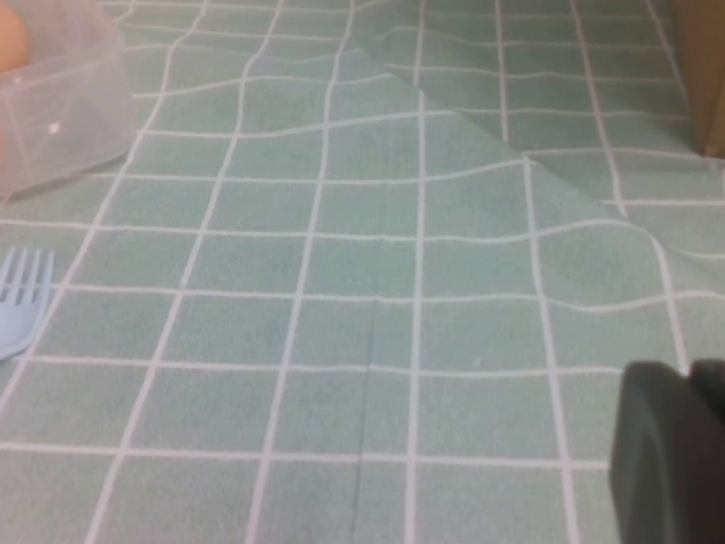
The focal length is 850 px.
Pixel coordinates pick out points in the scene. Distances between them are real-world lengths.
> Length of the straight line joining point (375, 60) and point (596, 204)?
About 176 millimeters.
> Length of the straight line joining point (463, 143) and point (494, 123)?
About 40 millimeters.
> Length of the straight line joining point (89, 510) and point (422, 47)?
About 334 millimeters.
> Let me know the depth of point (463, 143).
About 405 millimeters.
